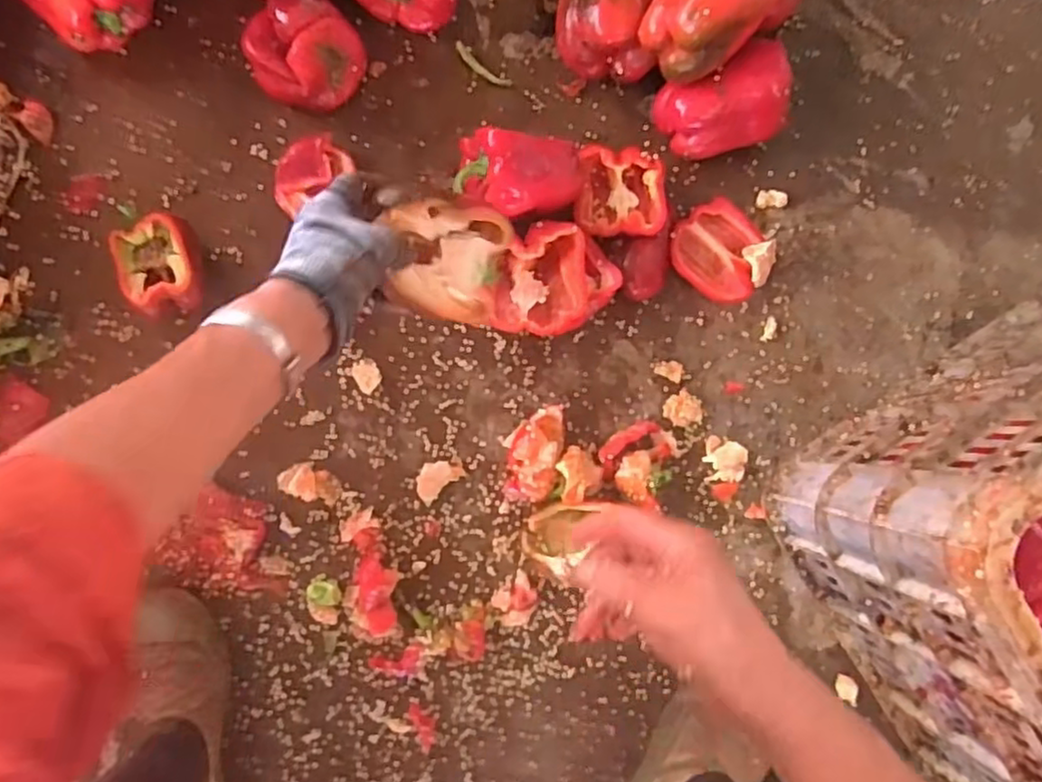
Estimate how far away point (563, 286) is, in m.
0.578
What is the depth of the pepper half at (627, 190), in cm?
62.4
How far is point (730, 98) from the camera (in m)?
0.581
